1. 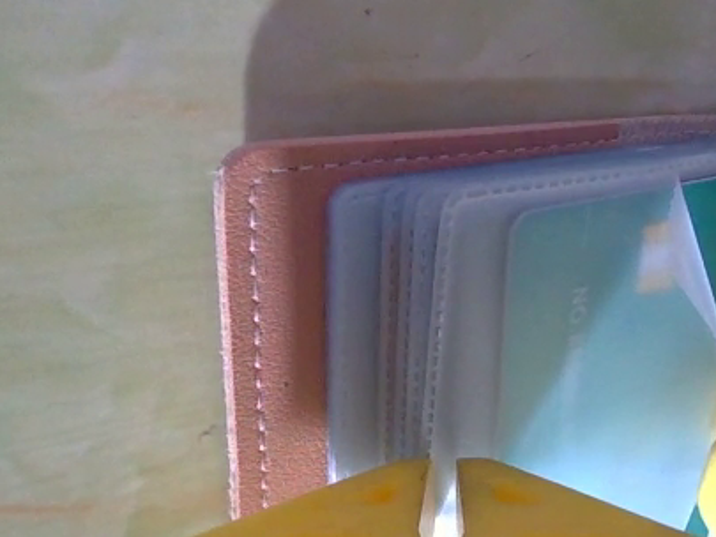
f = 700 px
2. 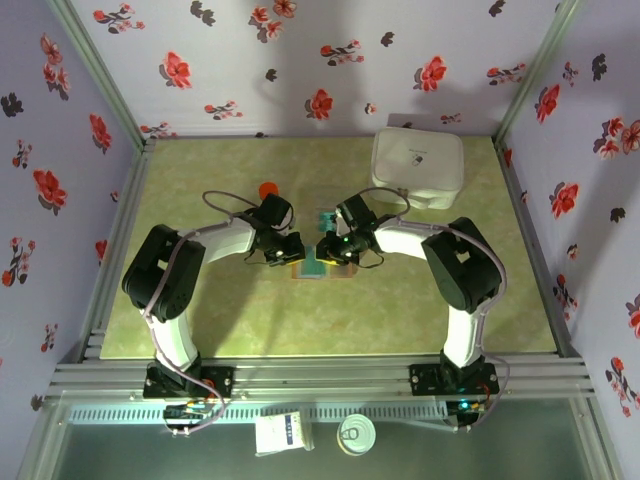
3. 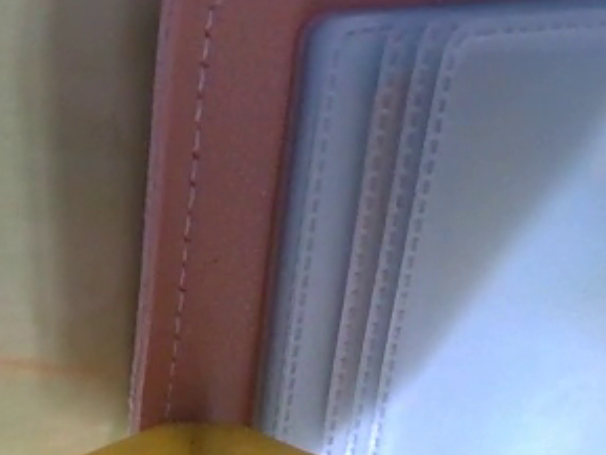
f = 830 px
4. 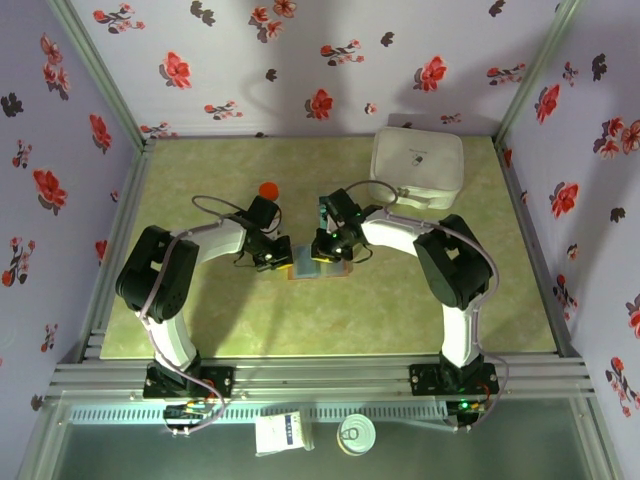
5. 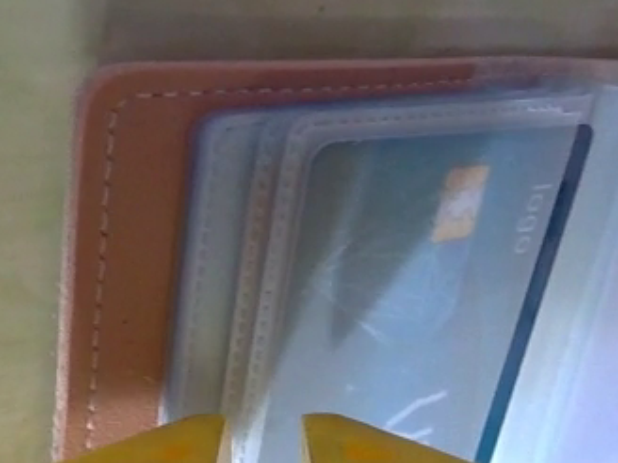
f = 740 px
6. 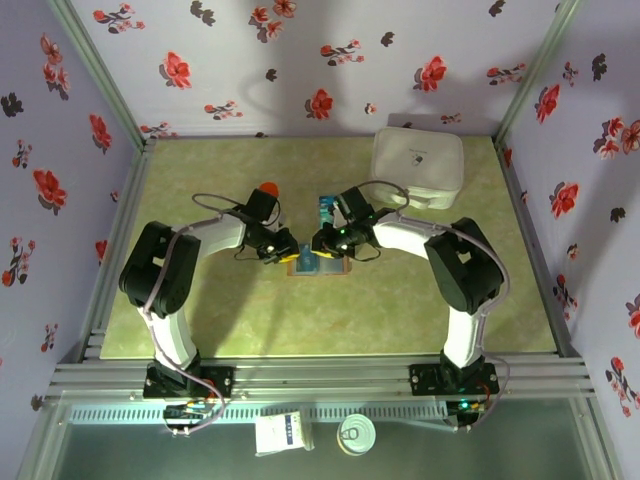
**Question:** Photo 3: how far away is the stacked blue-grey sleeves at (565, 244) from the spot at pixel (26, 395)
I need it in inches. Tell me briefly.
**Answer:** 2.5 in

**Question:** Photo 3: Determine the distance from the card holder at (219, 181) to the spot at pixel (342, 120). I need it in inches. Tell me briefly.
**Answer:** That's roughly 0.5 in.

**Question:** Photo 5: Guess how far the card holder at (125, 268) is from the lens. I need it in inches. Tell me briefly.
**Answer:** 3.3 in.

